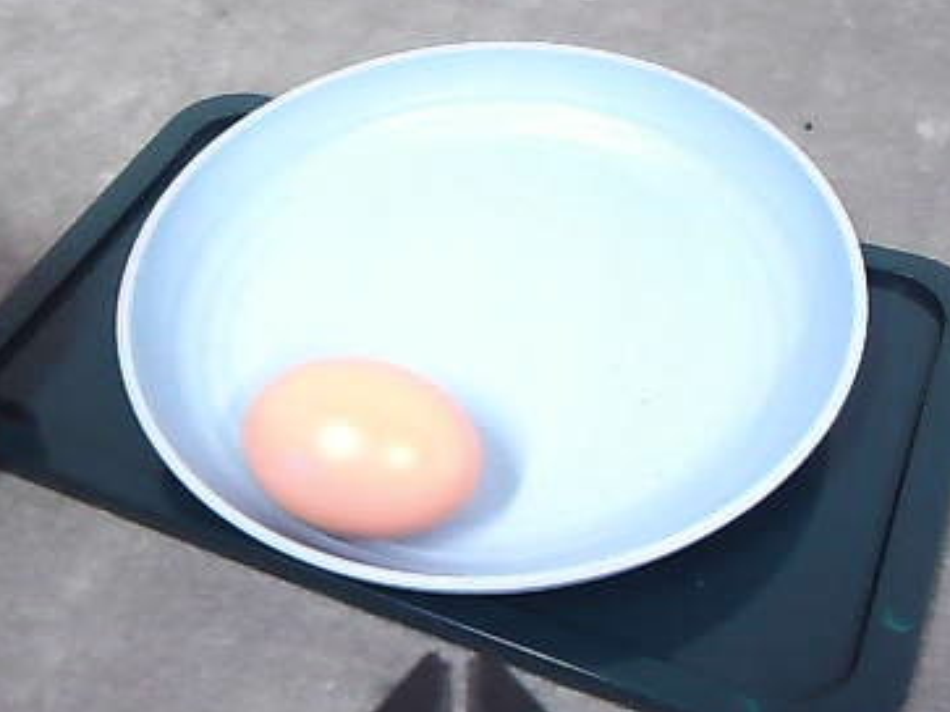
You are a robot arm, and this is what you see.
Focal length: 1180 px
Question: What width must the gripper clear to close on the egg?
Answer: 5.6 centimeters.

Question: How far away from the viewer does the black tray sit?
Answer: 27.6 centimeters.

Question: the depth at the egg?
Answer: 27.1 centimeters.

